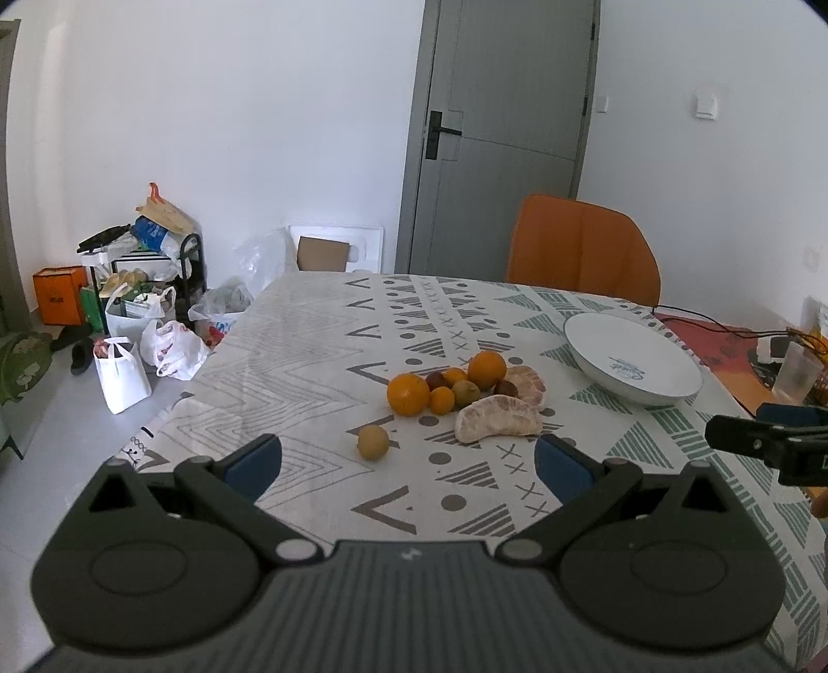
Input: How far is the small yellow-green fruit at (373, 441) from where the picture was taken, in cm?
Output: 29.6 centimeters
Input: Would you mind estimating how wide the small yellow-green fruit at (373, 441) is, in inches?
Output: 1.1 inches
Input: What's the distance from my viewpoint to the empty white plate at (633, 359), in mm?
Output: 486 millimeters
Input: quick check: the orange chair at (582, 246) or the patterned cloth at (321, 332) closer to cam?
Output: the patterned cloth
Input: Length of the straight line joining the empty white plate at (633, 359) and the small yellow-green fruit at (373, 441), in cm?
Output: 39.9 centimeters
